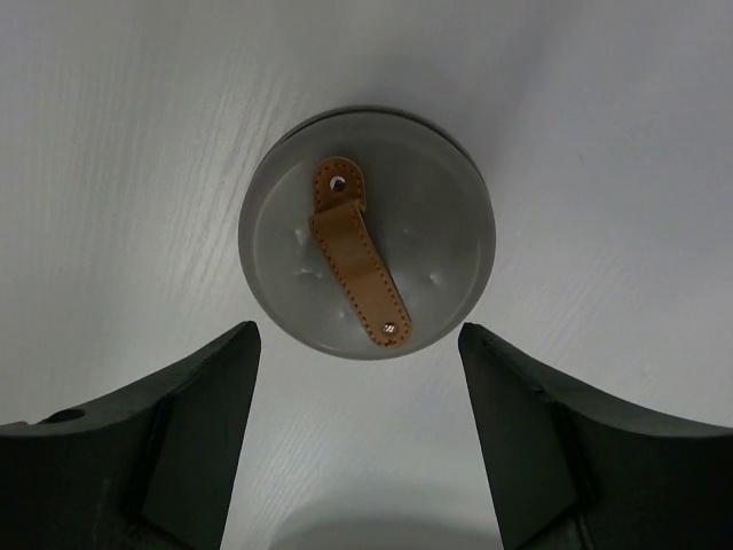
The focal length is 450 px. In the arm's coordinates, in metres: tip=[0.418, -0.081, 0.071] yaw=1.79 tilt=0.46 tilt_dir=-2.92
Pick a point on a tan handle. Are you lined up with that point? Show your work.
Tan handle: at (339, 232)
Going straight down, the gripper lands at: (363, 294)
Error right in the image ≈ -0.009 m
Error up in the image ≈ 0.028 m
Image right, in the arm's axes = (cos(yaw), sin(yaw)) = (cos(1.79), sin(1.79)) = (-0.217, 0.976)
Image up, in the arm's axes = (-sin(yaw), cos(yaw)) = (-0.976, -0.217)
Move = error right · image right + error up · image up = -0.009 · (-0.217, 0.976) + 0.028 · (-0.976, -0.217) = (-0.025, -0.015) m
Target = tip + move = (0.418, -0.081) + (-0.025, -0.015) = (0.393, -0.096) m
Length of the move = √((-0.025)² + (-0.015)²) = 0.029 m
Lined up (within 0.02 m)? 0.029 ≥ 0.02, so no
